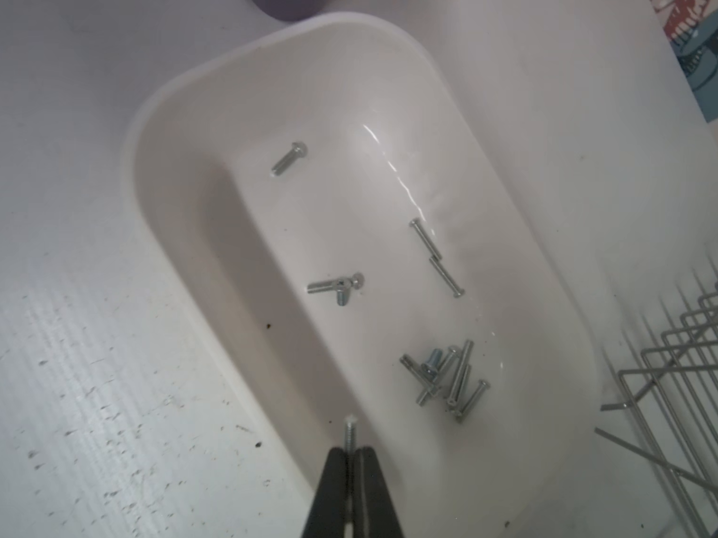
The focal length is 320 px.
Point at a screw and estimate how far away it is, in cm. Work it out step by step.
Location: (297, 150)
Edges: (270, 170), (304, 144)
Size in the image = sqrt((304 - 270)^2 + (170 - 144)^2) = 43 px
True size ≈ 2.8 cm
Depth = focal length * true size / size in the image = 320 * 2.8 / 43 = 20.8 cm
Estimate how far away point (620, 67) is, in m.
0.302
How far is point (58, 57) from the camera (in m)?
0.185
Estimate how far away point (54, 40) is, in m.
0.186
